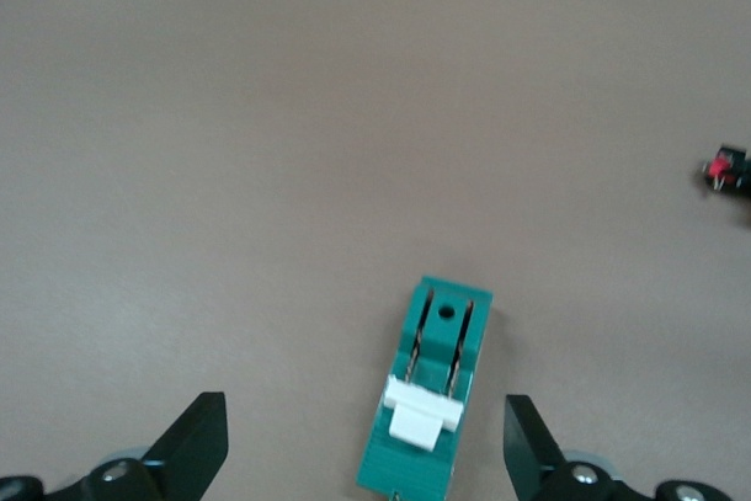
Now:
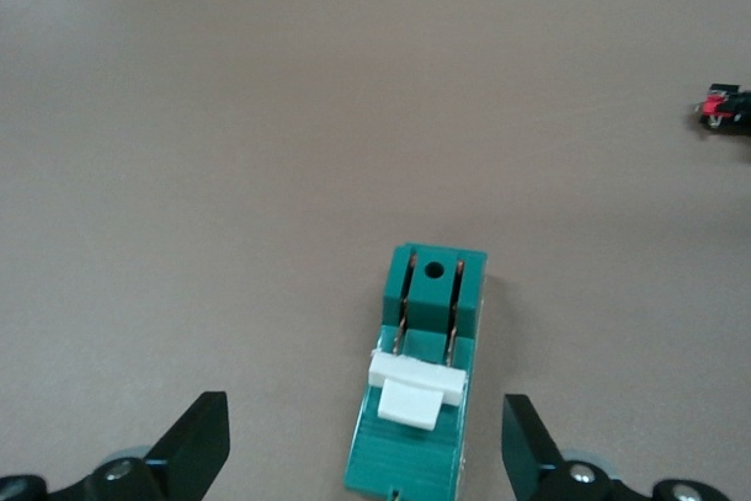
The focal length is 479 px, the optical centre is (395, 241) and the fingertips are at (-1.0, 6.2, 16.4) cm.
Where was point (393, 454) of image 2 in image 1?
[397, 463]
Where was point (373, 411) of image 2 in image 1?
[384, 427]
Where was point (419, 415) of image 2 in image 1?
[422, 437]
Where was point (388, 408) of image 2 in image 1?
[397, 428]
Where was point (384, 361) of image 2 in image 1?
[397, 388]
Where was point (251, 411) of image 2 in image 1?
[280, 405]
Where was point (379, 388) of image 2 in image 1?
[391, 409]
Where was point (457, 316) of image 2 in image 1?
[461, 355]
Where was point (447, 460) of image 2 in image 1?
[440, 473]
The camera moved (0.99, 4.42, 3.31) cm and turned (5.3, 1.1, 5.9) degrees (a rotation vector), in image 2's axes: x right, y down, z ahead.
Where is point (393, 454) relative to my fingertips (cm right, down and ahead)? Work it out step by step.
Match in image 1: (397, 463)
Lens distortion: small
With the camera's turn undone = (397, 463) rotated by (-5.3, -1.1, -5.9) degrees = (414, 518)
Parallax in y = 518 − 454 = 64 px
Pixels from centre = 518 − 241 = 277 px
Depth = (focal length × move down − pixels from centre × move ahead) / parallax = (479 × 4.42 − 277 × 3.31) / 64 = (2117.18 − 916.87) / 64 = 1200.31 / 64 = 18.8 cm
Right of the camera = (x − centre x) × depth / focal length = (393 − 395) × 18.8 / 479 = -0.1 cm
Down from the camera = (y − centre y) × depth / focal length = (454 − 241) × 18.8 / 479 = 8.4 cm
From the fingertips = (right, down, depth) − fingertips = (-0.1, 8.4, 18.8) − (-1.0, 6.2, 16.4) = (0.9, 2.2, 2.4) cm
Is that point where the fingertips would close? no
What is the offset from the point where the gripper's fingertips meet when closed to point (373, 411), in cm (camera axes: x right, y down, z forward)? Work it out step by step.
Match in image 1: (384, 427)
Lens distortion: small
With the camera's turn undone = (384, 427) rotated by (-5.3, -1.1, -5.9) degrees = (396, 481)
Parallax in y = 481 − 411 = 70 px
Pixels from centre = 481 − 241 = 240 px
Depth = (focal length × move down − pixels from centre × move ahead) / parallax = (479 × 4.42 − 240 × 3.31) / 70 = (2117.18 − 794.4) / 70 = 1322.78 / 70 = 18.9 cm
Right of the camera = (x − centre x) × depth / focal length = (373 − 395) × 18.9 / 479 = -0.9 cm
Down from the camera = (y − centre y) × depth / focal length = (411 − 241) × 18.9 / 479 = 6.7 cm
From the fingertips = (right, down, depth) − fingertips = (-0.9, 6.7, 18.9) − (-1.0, 6.2, 16.4) = (0.1, 0.5, 2.5) cm
Is that point where the fingertips would close? no
